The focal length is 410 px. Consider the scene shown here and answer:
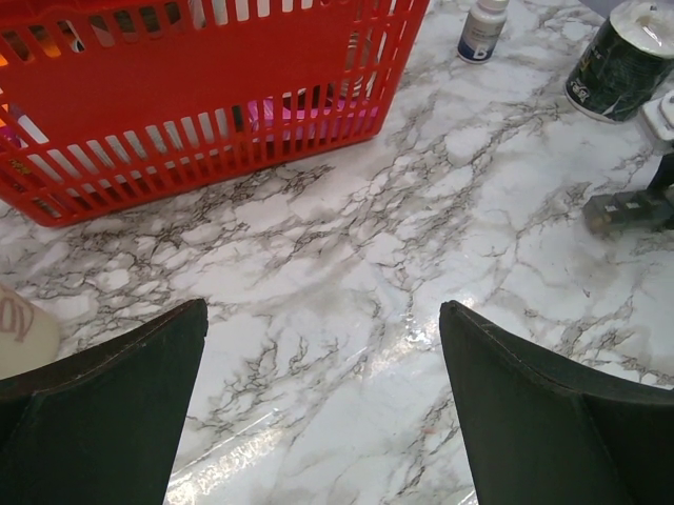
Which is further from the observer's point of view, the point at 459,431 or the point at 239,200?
the point at 239,200

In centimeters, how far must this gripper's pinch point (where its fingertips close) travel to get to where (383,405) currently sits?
23.5

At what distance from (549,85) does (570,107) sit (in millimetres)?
47

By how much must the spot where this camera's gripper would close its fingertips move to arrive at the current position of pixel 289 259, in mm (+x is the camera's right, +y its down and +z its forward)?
(-45, -17, 268)

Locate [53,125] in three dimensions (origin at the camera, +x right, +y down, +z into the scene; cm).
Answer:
(-21.8, -10.0, 30.9)

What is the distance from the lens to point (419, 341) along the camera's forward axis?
1.256 ft

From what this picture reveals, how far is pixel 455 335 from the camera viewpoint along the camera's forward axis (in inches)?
5.18

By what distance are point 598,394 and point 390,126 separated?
48.6 cm

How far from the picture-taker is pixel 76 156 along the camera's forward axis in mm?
348

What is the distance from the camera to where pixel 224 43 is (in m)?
0.305

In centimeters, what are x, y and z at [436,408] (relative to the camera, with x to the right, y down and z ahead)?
(8.4, 13.1, 35.5)

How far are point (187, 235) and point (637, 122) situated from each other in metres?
0.591

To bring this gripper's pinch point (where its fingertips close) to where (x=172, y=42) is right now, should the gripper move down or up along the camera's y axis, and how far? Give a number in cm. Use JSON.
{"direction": "up", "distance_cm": 17.1}

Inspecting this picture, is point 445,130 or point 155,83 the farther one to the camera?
point 445,130

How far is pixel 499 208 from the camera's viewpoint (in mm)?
463

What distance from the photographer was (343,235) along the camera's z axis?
0.435 m

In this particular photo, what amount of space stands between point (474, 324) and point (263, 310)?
0.970 ft

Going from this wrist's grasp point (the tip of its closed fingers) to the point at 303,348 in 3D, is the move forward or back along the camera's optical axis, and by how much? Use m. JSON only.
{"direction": "forward", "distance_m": 0.224}

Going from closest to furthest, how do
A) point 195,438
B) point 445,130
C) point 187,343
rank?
point 187,343, point 195,438, point 445,130

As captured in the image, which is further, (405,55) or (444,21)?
(444,21)

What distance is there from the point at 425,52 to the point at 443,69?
0.043 m

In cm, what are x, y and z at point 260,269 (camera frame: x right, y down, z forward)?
(-7.8, 1.2, 40.9)

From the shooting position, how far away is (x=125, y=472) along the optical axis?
93mm

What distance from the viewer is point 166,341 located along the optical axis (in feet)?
0.375

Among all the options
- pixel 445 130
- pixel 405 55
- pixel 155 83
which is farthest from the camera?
pixel 445 130

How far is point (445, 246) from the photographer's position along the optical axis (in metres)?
0.434

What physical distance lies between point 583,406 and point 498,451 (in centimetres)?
4.1
